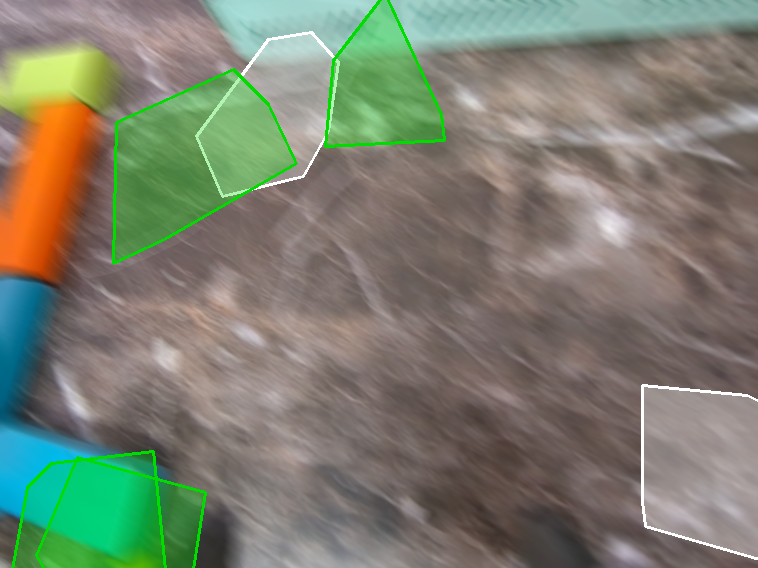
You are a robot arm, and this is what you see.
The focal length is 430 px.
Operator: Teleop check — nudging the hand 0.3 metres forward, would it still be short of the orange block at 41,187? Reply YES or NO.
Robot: NO
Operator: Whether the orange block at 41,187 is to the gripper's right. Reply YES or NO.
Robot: NO
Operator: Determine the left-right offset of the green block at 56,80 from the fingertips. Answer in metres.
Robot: left: 0.17 metres
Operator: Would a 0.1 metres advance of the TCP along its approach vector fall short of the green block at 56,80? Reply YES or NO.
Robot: YES
